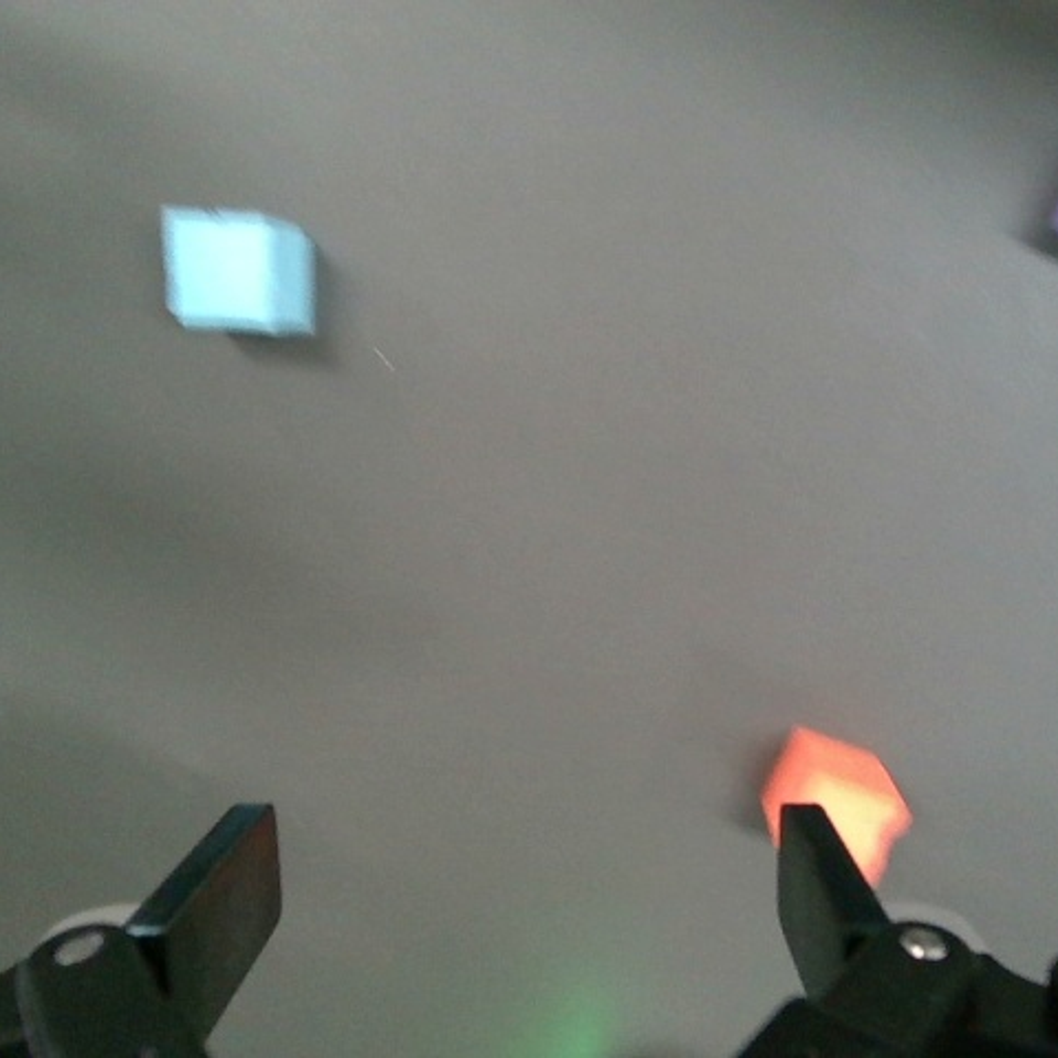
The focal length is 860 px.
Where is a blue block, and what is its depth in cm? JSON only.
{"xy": [241, 270], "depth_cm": 49.9}
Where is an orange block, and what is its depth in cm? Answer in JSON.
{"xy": [829, 772], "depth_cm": 55.9}
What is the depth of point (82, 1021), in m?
0.093
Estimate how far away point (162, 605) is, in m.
0.603
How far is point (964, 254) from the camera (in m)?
0.515
